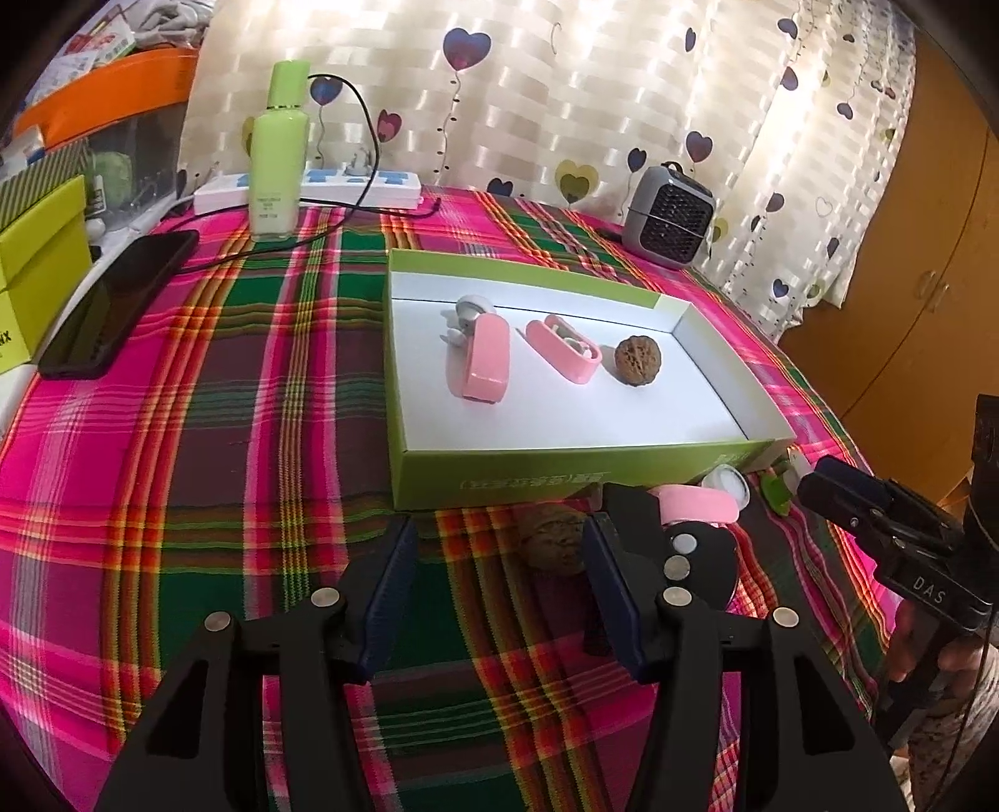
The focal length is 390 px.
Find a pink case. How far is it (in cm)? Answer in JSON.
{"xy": [487, 356], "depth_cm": 17.4}
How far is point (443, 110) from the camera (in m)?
0.383
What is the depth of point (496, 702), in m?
0.098
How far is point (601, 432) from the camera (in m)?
0.195
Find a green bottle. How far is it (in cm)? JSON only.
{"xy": [279, 145], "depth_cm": 19.1}
